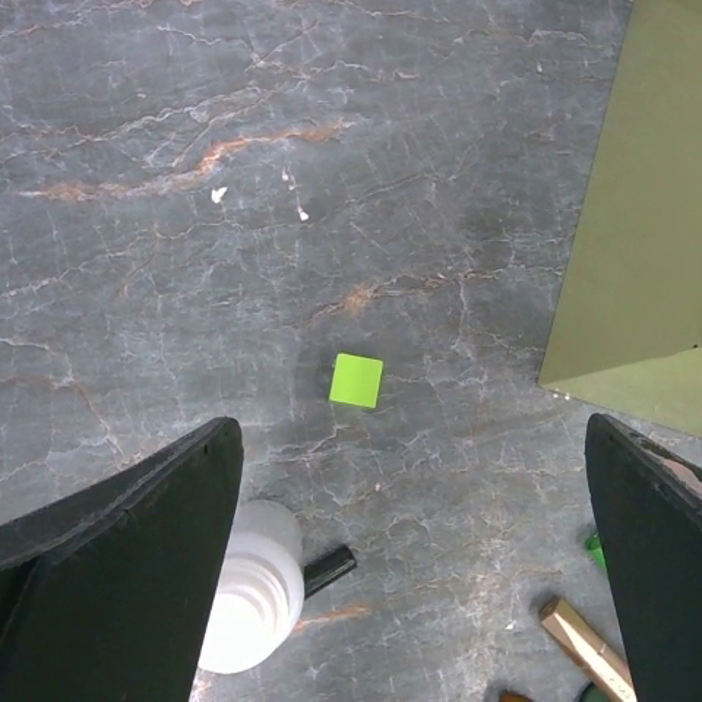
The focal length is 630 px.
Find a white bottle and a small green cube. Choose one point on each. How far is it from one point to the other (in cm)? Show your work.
White bottle: at (256, 607), depth ≈ 18.7 cm
Small green cube: at (360, 372), depth ≈ 32.7 cm
Gap across the image ≈ 6.8 cm
Depth gap = 32.7 - 18.7 = 14.0 cm
Total distance = √(gap across the image² + depth gap²) = √(6.8² + 14.0²) = 15.6 cm
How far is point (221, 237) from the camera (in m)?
0.348
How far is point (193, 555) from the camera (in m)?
0.117
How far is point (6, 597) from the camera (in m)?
0.064
